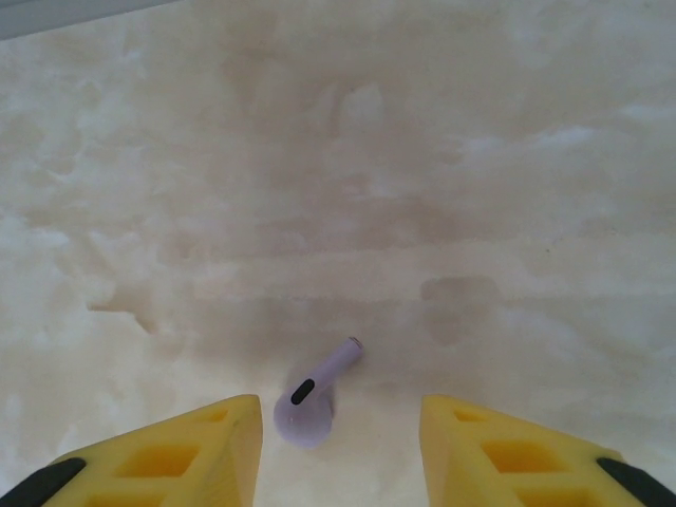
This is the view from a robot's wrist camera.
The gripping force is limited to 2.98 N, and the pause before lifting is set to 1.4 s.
What distance separates pixel (634, 337) from the camera (m)? No need to be exact. Reply in plain English.

Somewhere near 0.10 m.

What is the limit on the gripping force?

2.98 N

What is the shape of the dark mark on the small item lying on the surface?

An elongated oval

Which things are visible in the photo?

An earbud, two yellow gripper fingers and a mottled beige surface

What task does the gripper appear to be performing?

Approaching an earbud, likely to grasp it

I'd like the distance from the camera to the purple earbud near (316, 397). Use m. No need to be exact. Reply in plain English.

It's roughly 0.12 m from the lens.

